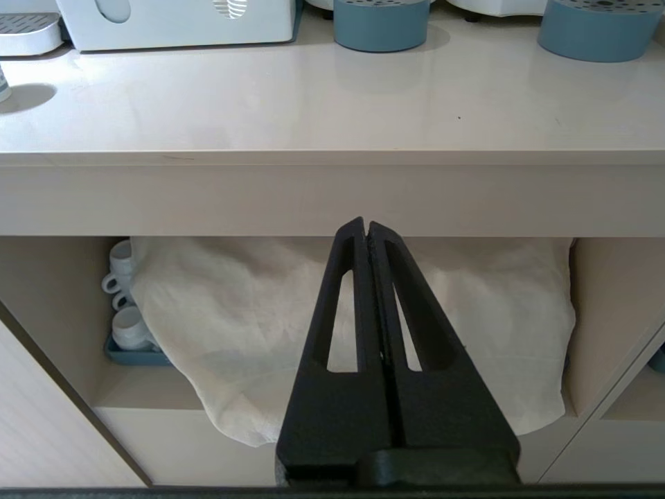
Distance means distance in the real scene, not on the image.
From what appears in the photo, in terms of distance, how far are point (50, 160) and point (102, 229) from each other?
86 millimetres

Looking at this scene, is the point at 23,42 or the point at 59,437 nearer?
the point at 23,42

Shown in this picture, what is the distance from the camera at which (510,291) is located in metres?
0.674

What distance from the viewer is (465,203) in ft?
1.382

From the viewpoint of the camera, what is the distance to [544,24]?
540mm

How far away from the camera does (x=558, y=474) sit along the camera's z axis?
33.24 inches

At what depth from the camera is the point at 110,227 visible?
1.516ft

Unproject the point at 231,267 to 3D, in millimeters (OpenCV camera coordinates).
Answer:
(-161, 28, 714)

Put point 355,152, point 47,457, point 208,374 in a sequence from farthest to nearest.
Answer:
1. point 47,457
2. point 208,374
3. point 355,152

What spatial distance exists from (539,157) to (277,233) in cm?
25.1

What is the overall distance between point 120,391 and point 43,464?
1.022 ft

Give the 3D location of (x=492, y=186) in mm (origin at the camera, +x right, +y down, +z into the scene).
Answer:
(143, -57, 406)

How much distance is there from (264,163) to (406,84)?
0.615 feet

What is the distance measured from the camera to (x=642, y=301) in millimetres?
563

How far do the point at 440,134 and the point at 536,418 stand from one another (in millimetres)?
533

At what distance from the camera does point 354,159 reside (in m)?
0.391

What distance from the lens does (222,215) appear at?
17.49 inches

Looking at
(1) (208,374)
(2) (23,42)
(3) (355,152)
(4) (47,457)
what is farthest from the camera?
(4) (47,457)

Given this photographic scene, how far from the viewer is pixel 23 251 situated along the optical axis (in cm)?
59.3

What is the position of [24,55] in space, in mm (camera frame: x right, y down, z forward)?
(-387, -244, 563)

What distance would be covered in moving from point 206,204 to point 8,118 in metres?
0.224

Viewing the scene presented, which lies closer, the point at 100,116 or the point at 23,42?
the point at 100,116

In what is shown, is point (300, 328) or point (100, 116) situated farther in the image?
point (300, 328)
